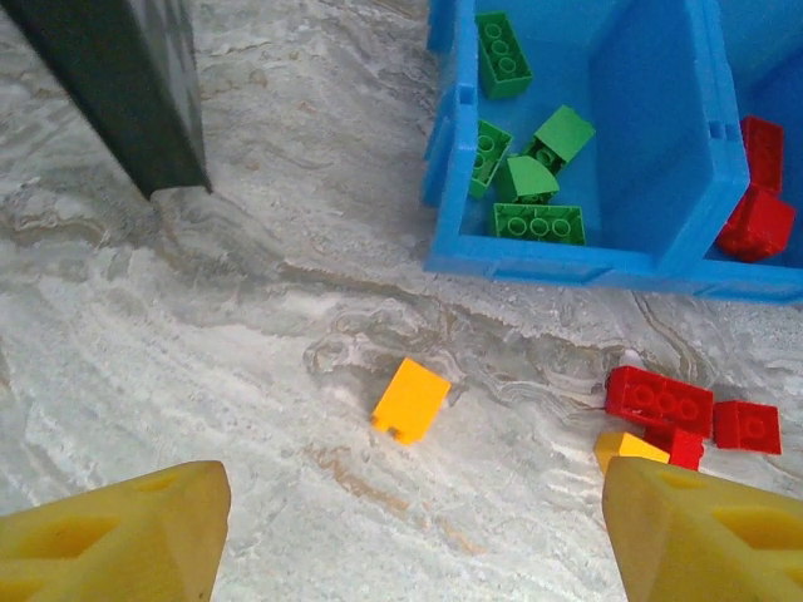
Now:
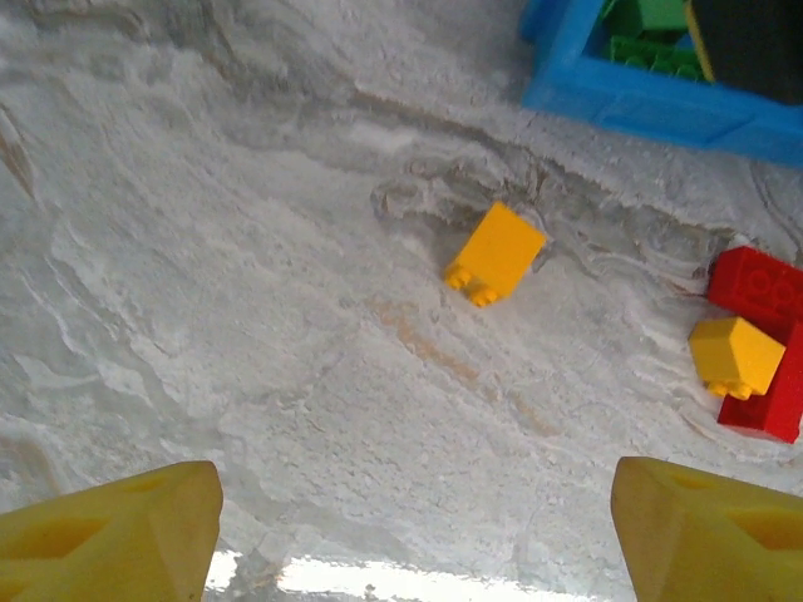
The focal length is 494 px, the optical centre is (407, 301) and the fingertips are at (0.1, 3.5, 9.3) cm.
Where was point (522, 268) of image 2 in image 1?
[435, 407]
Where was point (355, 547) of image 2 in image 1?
out of view
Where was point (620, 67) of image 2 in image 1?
[494, 238]
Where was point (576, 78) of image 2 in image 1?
[459, 250]
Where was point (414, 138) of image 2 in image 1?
[338, 300]
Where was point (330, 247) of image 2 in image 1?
[270, 405]
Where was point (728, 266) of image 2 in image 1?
[617, 383]
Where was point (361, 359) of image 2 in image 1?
[304, 502]
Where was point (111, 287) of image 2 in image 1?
[78, 463]
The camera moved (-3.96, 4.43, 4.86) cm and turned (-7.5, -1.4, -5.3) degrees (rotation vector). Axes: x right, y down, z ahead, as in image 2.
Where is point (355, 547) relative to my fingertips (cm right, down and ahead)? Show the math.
Match in image 1: out of view, so can't triangulate
Depth by eye ≈ 24.2 cm
Right of the camera = (x - centre x) * depth / focal length = (355 - 407) * 24.2 / 494 = -2.5 cm
Down from the camera = (y - centre y) * depth / focal length = (547 - 301) * 24.2 / 494 = 12.1 cm
From the fingertips = (right, down, depth) - fingertips = (-2.5, 12.1, 24.2) - (0.1, 3.5, 9.3) = (-2.6, 8.6, 14.9) cm
Between the fingers? no
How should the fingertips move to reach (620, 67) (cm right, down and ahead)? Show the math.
Match in image 1: (494, 238)
Lens distortion: small
Without the rotation = (494, 238) rotated by (7.5, 1.4, 5.3) degrees = (517, 180)
Parallax in y = 180 - 67 = 113 px
Pixels from centre = 180 - 301 = -121 px
Depth = (focal length * move down - pixels from centre * move ahead) / parallax = (494 * 4.43 - (-121) * 4.86) / 113 = (2188.42 - (-588.06)) / 113 = 2776.48 / 113 = 24.6 cm
Right of the camera ≈ 10.7 cm
Down from the camera ≈ -11.8 cm
From the fingertips = (right, down, depth) - fingertips = (10.7, -11.8, 24.6) - (0.1, 3.5, 9.3) = (10.6, -15.3, 15.3) cm
Between the fingers? no
